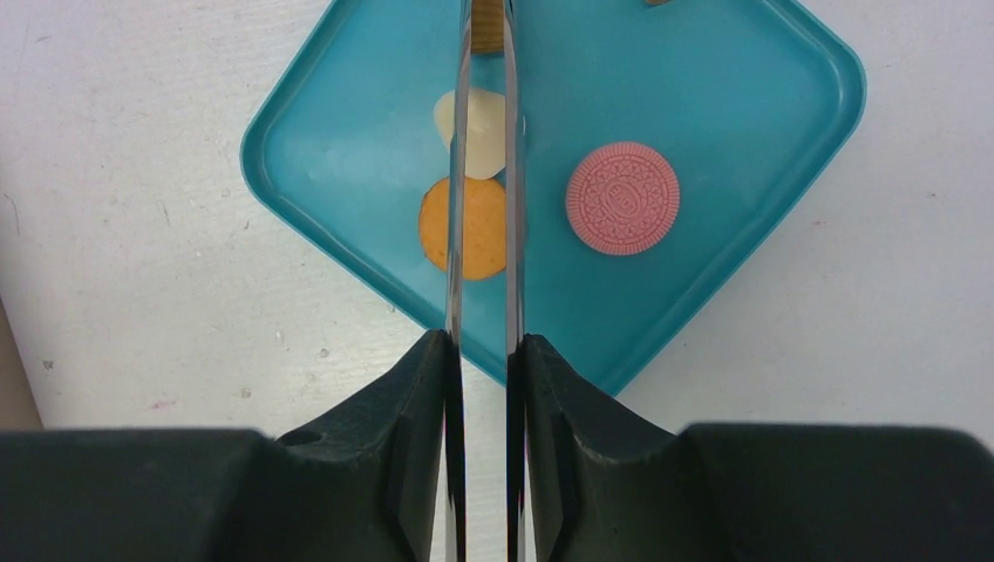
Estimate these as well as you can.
- For the shortest reach from an image edge to the teal plate at x=719, y=81, should the arm enter from the right or left edge?
- right
- Would the left arm have the shorter reach to the teal plate at x=719, y=81, if arms stood at the photo's left and right edges?
- no
